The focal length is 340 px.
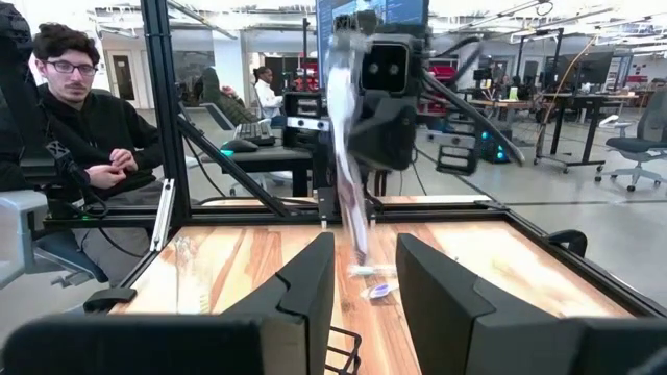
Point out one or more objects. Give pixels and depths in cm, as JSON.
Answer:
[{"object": "seated person", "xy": [79, 115], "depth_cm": 130.5}]

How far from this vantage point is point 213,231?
712mm

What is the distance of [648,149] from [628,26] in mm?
2080

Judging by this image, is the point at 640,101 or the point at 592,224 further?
the point at 640,101

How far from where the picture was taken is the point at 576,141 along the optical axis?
16.285 ft

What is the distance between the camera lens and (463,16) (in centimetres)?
474.0

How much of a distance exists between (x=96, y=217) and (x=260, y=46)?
14.355 feet

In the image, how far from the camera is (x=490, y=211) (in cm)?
79.0

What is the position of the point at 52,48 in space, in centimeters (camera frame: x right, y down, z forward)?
(-92.5, -46.1, 110.4)

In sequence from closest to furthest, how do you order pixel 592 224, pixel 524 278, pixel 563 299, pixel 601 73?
1. pixel 563 299
2. pixel 524 278
3. pixel 592 224
4. pixel 601 73

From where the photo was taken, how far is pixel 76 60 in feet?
3.77

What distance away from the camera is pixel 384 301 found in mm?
493

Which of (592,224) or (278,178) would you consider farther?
(592,224)

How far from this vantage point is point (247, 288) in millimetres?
522

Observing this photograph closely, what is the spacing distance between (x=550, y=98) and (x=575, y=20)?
1.09 meters

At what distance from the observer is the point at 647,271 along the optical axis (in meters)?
2.19

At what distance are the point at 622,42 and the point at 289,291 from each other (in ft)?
20.32

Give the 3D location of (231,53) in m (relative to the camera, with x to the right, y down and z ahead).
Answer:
(-1.398, -1.851, 4.618)
